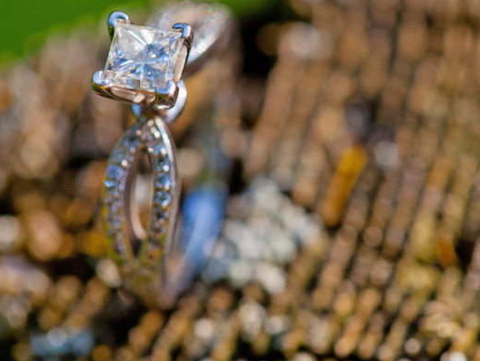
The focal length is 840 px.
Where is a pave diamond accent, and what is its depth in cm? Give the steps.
Position in the image: (160, 201)
Edge pixels: (136, 288), (147, 119)
Span in pixels = sqrt((147 - 136)**2 + (288 - 119)**2) = 169 px
Actual span ~ 1.3 cm
Depth = focal length * actual span / span in pixels = 840 * 1.3 / 169 = 6.5 cm
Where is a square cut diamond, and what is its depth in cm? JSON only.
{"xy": [143, 60], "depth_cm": 5.8}
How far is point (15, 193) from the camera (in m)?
0.074
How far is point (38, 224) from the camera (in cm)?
7.3
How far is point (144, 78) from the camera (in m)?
0.057
